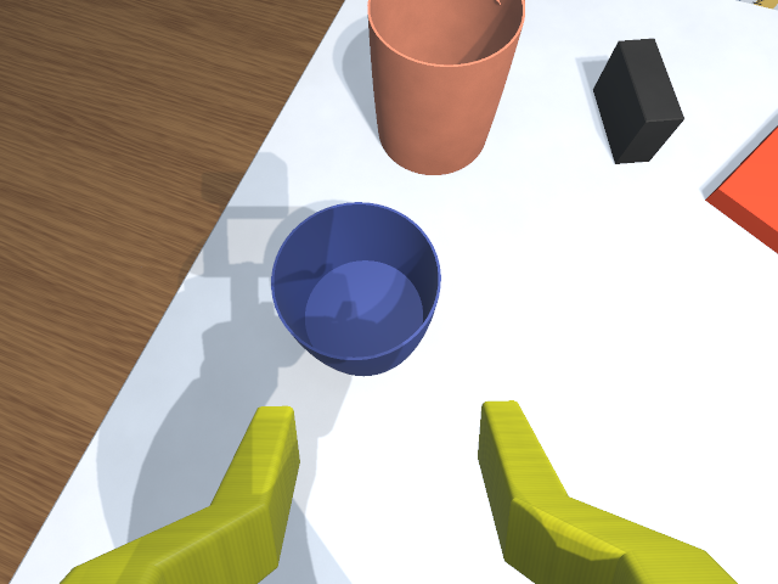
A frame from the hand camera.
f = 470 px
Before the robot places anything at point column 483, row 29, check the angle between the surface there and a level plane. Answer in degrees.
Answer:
89°
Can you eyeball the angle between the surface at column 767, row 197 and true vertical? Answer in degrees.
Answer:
90°
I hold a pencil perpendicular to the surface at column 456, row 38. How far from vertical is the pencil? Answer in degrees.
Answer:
88°
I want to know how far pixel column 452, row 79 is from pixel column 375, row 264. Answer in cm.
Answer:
13.2 cm
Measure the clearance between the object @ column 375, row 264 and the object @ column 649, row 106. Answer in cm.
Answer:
18.7 cm
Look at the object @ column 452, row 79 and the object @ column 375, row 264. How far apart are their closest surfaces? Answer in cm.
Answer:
7.6 cm
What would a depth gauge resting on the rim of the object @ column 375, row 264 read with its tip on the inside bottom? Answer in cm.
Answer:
7.1 cm
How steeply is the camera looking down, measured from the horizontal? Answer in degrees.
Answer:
70°
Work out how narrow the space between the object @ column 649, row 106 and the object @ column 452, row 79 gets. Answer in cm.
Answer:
7.6 cm
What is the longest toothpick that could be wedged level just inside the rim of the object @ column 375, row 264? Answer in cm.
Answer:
9.2 cm
